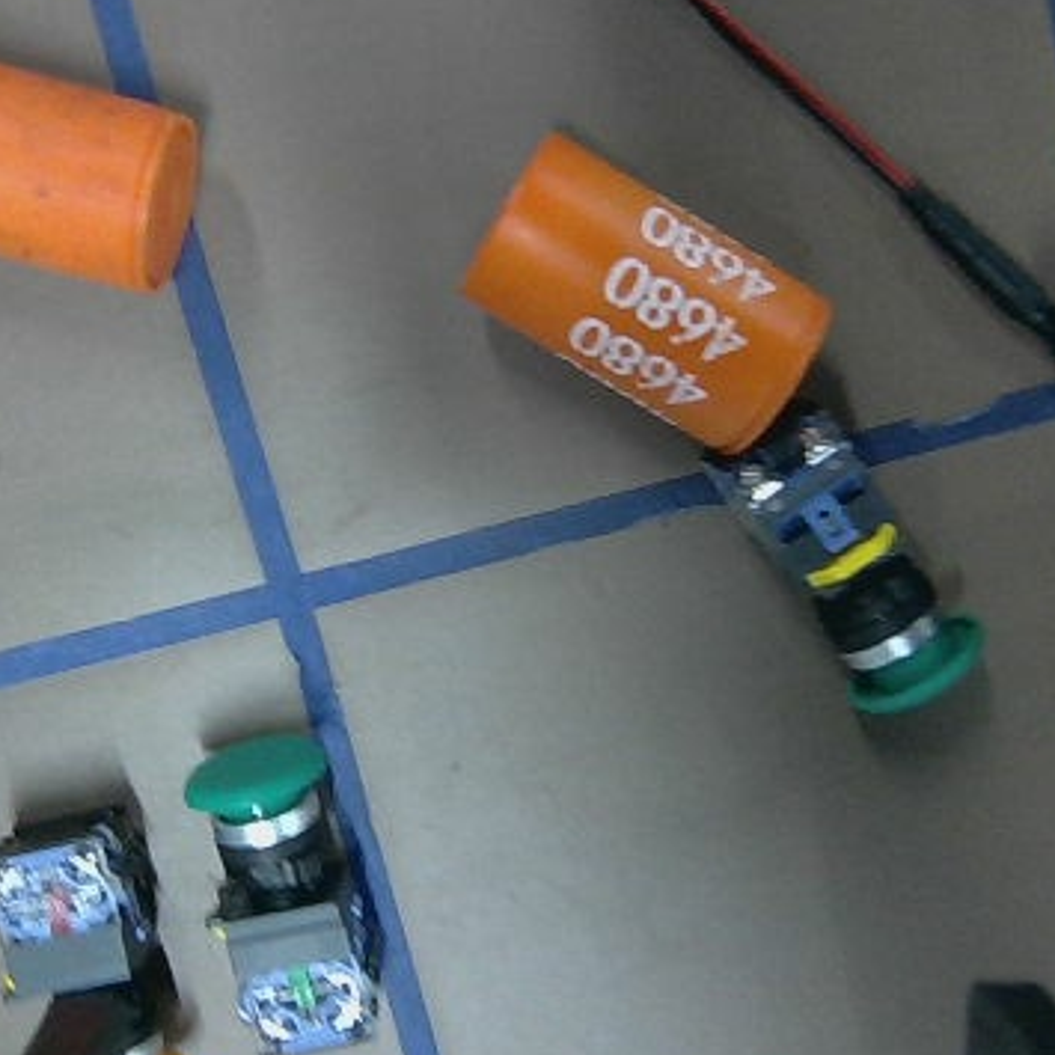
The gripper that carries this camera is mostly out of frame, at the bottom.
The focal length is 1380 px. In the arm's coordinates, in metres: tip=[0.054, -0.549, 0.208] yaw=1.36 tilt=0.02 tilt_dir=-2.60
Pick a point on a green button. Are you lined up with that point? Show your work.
Green button: pixel (257, 777)
Going straight down, the gripper lands at: (487, 653)
Error right in the picture ≈ -0.061 m
Error up in the picture ≈ -0.025 m
Picture right, in the arm's axes = (cos(yaw), sin(yaw)) = (cos(1.36), sin(1.36)) = (0.209, 0.978)
Picture up, in the arm's axes = (-sin(yaw), cos(yaw)) = (-0.978, 0.209)
Move = error right × picture right + error up × picture up = -0.061 × (0.209, 0.978) + (-0.025) × (-0.978, 0.209) = (0.012, -0.065) m
Goal = tip + move = (0.054, -0.549) + (0.012, -0.065) = (0.066, -0.614) m
Length of the move = √(0.012² + (-0.065)²) = 0.066 m
Lined up (within 0.02 m)? 0.066 ≥ 0.02, so no
